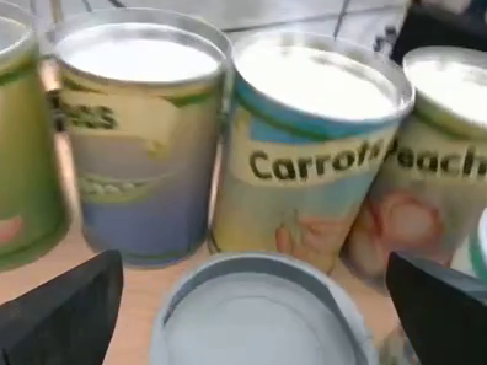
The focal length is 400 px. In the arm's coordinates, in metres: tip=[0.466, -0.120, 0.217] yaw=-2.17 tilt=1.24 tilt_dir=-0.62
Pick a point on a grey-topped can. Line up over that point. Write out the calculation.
Grey-topped can: pixel (262, 334)
Spot straight below the gripper: (252, 307)
Offset right in the picture ≈ 0.002 m
Offset up in the picture ≈ -0.008 m
Picture right, in the arm's axes = (cos(yaw), sin(yaw)) = (cos(-2.17), sin(-2.17)) = (-0.564, -0.826)
Picture up, in the arm's axes = (-sin(yaw), cos(yaw)) = (0.826, -0.564)
Move = offset right * picture right + offset up * picture up = 0.002 * (-0.564, -0.826) + (-0.008) * (0.826, -0.564) = (-0.008, 0.003) m
Goal = tip + move = (0.466, -0.120) + (-0.008, 0.003) = (0.458, -0.117) m
Length of the move = sqrt((-0.008)^2 + 0.003^2) = 0.009 m
Lined up before the move (within 0.02 m)? 0.009 < 0.02, so yes
